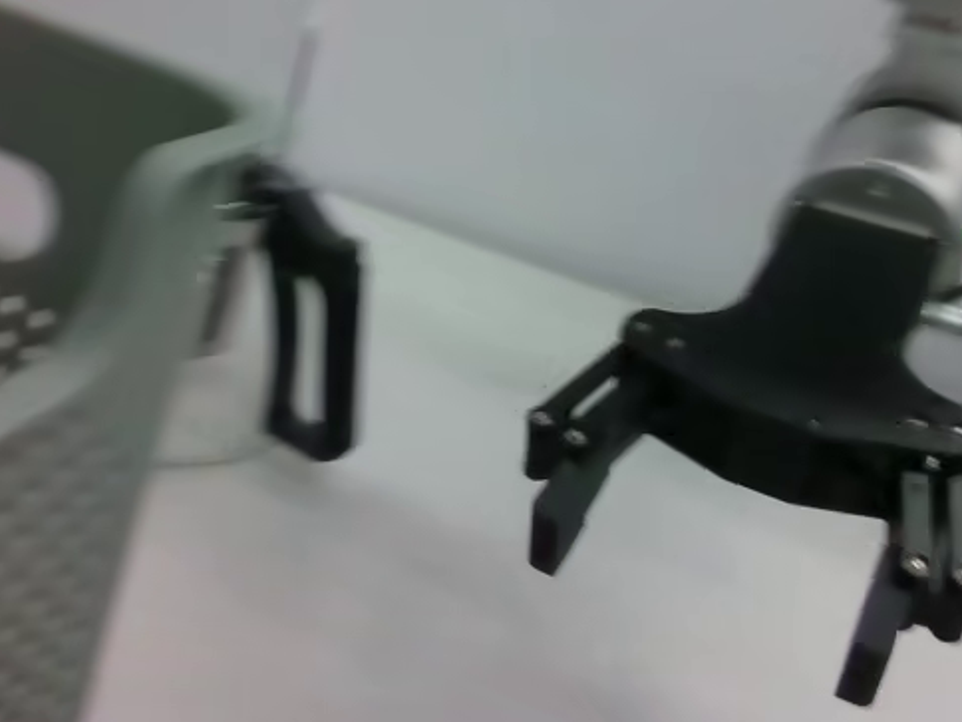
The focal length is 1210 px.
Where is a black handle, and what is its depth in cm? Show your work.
Location: (305, 245)
Endpoints: (302, 187), (320, 461)
Apparent size = √((320 - 302)² + (461 - 187)²) = 275 px
Real size ≈ 11.1 cm
Depth = focal length · real size / apparent size = 1210 · 11.1 / 275 = 48.8 cm
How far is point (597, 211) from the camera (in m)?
0.87
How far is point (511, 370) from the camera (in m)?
0.67
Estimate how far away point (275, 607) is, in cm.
42.3
